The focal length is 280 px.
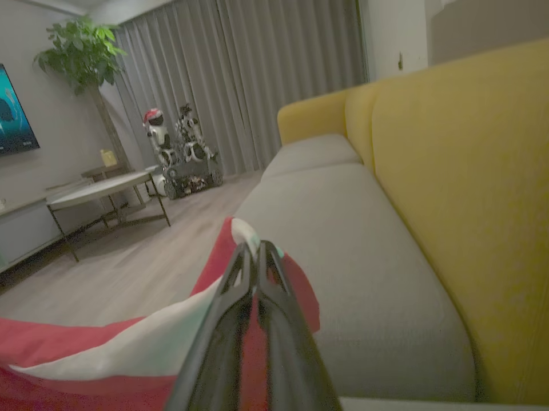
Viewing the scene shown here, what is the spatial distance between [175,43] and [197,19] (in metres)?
0.370

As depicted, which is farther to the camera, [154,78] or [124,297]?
[154,78]

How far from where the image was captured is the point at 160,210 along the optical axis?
2885mm

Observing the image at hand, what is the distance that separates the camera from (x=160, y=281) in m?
1.401

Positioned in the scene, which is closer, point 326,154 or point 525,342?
point 525,342

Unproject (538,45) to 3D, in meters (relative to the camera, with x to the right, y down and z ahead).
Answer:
(0.332, -0.201, 0.376)

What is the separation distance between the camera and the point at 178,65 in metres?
3.476

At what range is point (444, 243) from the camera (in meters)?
0.543

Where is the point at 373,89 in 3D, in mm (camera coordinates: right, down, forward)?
(452, -530, 1373)

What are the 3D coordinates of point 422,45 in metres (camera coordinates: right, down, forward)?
(0.720, -0.780, 1.472)

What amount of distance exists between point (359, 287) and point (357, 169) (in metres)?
0.836

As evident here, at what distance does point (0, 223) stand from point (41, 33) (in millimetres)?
2085

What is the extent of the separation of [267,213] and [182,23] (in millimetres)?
3396

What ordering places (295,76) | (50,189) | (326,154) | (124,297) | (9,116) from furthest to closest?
(295,76) > (50,189) > (9,116) > (326,154) > (124,297)

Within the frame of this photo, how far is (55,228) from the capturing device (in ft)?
7.020

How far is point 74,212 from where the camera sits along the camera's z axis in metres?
2.307

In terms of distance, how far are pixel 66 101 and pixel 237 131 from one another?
6.141 feet

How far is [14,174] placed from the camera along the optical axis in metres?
2.164

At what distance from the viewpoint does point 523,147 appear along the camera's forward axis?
12.90 inches

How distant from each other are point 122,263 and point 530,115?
76.85 inches

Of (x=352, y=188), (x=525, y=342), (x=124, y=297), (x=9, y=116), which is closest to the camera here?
(x=525, y=342)

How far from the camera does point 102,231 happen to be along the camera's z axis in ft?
8.460

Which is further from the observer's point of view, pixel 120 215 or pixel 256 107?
pixel 256 107
